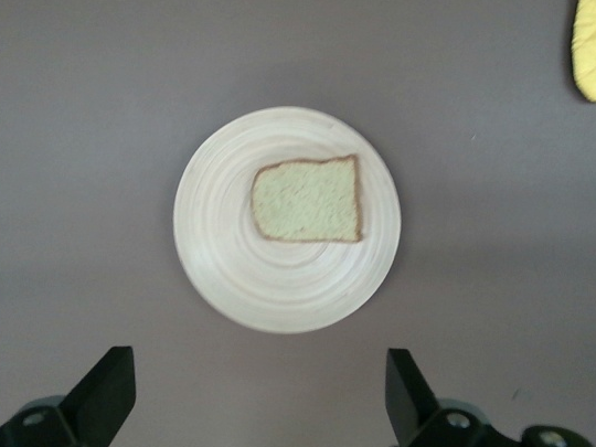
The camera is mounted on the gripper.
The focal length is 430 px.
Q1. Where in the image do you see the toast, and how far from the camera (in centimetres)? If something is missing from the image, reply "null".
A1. x=308, y=201, 56.2 centimetres

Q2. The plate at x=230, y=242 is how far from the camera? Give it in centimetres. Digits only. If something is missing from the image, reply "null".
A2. 59.7

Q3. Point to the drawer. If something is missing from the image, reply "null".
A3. null

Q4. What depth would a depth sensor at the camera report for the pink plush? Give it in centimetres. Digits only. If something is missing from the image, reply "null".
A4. null

